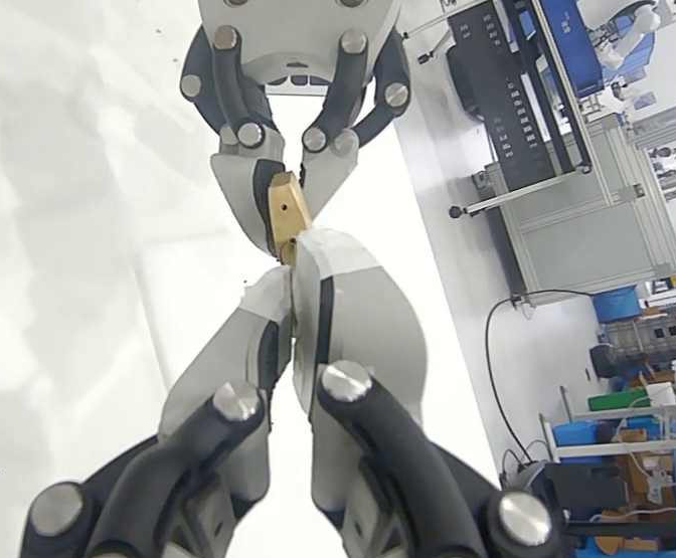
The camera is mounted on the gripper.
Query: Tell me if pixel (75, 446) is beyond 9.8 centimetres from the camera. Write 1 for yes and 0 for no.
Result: 1
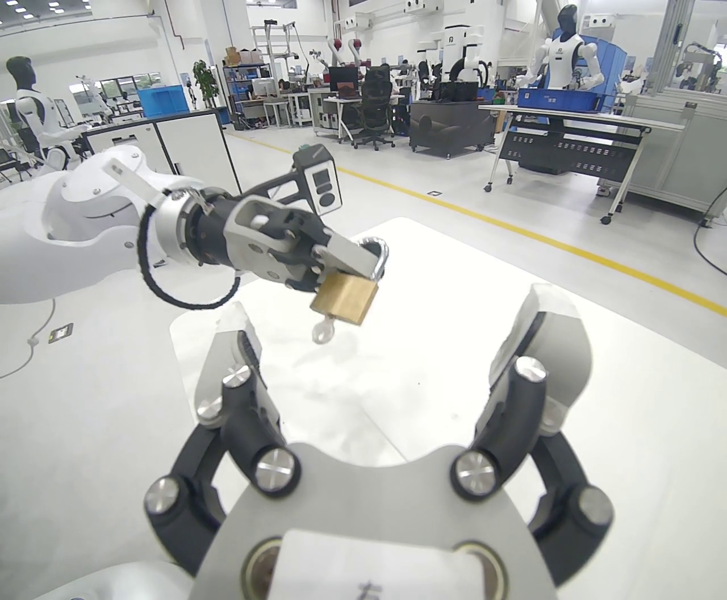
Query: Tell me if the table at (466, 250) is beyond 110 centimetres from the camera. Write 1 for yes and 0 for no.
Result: 0
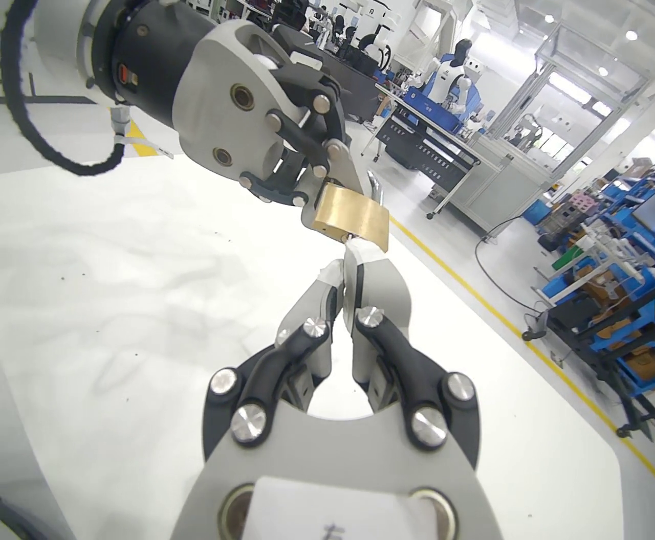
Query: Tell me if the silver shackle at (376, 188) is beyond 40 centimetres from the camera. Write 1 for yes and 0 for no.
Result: 0
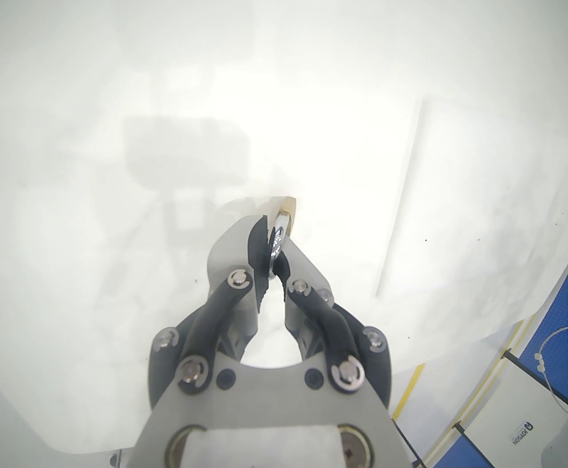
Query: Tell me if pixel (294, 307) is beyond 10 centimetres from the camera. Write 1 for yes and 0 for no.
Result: 0
